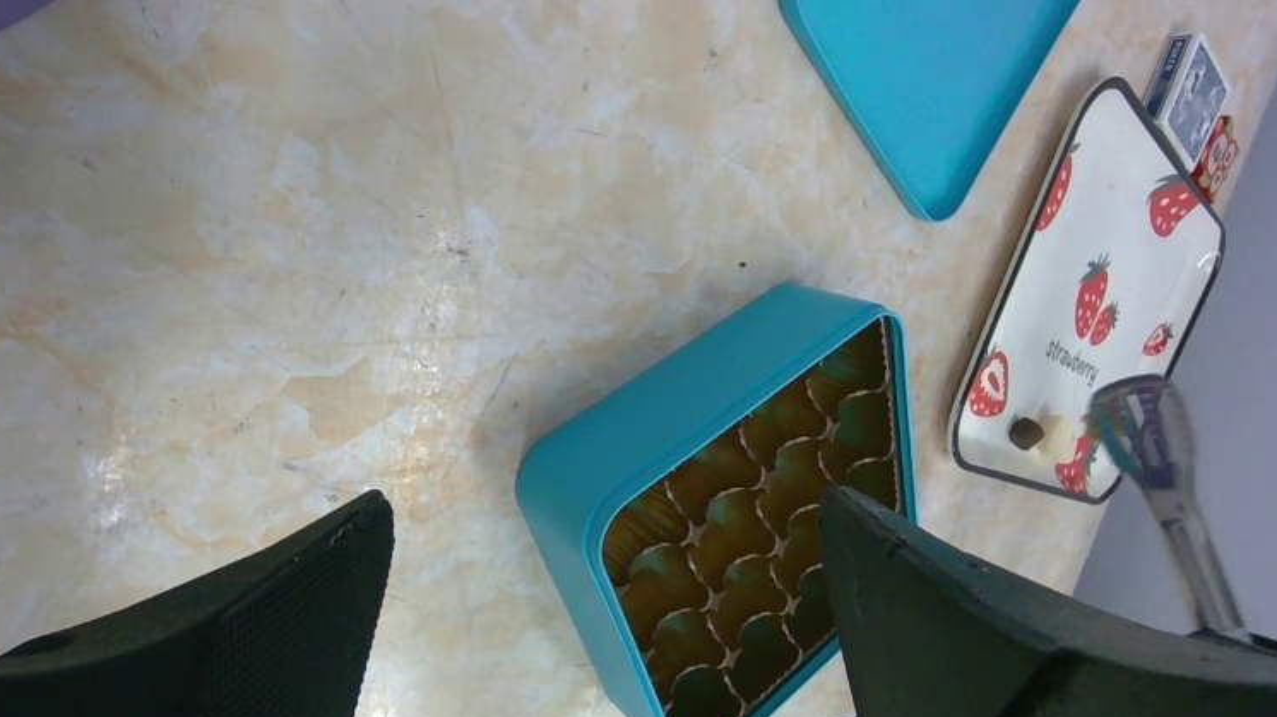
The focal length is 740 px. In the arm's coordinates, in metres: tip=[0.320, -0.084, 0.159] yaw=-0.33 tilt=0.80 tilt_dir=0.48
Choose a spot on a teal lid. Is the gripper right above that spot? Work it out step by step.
Teal lid: pixel (930, 84)
Going straight down, the gripper lands at: (372, 359)
Offset right in the picture: about 0.299 m
Offset up in the picture: about 0.107 m
Picture right, in the arm's axes = (cos(yaw), sin(yaw)) = (cos(-0.33), sin(-0.33)) = (0.946, -0.324)
Picture up, in the arm's axes = (-sin(yaw), cos(yaw)) = (0.324, 0.946)
Move = offset right * picture right + offset up * picture up = 0.299 * (0.946, -0.324) + 0.107 * (0.324, 0.946) = (0.318, 0.004) m
Goal = tip + move = (0.320, -0.084) + (0.318, 0.004) = (0.638, -0.080) m
Distance to move = sqrt(0.318^2 + 0.004^2) = 0.318 m
Lined up (within 0.02 m)? 0.318 >= 0.02, so no
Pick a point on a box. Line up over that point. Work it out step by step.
Box: pixel (675, 411)
Going straight down, the gripper lands at: (372, 359)
Offset right in the picture: about 0.107 m
Offset up in the picture: about -0.029 m
Picture right, in the arm's axes = (cos(yaw), sin(yaw)) = (cos(-0.33), sin(-0.33)) = (0.946, -0.324)
Picture up, in the arm's axes = (-sin(yaw), cos(yaw)) = (0.324, 0.946)
Move = offset right * picture right + offset up * picture up = 0.107 * (0.946, -0.324) + (-0.029) * (0.324, 0.946) = (0.092, -0.062) m
Goal = tip + move = (0.320, -0.084) + (0.092, -0.062) = (0.412, -0.146) m
Distance to move = sqrt(0.092^2 + (-0.062)^2) = 0.111 m
Lined up already (within 0.02 m)? 0.111 >= 0.02, so no
